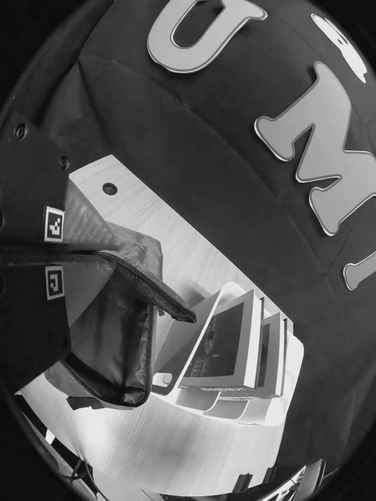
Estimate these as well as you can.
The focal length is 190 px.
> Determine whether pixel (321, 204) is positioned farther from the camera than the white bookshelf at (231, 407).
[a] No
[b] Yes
[b]
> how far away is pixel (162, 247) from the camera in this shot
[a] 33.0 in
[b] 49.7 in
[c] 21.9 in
[c]
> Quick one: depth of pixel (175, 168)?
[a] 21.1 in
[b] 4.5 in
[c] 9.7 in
[a]
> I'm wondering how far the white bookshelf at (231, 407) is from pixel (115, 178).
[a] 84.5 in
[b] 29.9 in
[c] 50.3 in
[b]
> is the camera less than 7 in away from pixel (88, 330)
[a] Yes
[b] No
[b]
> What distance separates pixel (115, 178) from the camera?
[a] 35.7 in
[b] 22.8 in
[b]
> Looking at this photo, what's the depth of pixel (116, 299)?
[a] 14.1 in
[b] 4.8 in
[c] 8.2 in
[a]
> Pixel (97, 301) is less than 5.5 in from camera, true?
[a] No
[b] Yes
[a]
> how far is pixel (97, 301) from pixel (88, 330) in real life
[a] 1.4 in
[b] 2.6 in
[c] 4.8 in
[b]
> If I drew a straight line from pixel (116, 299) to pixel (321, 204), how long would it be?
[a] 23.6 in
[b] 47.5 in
[a]
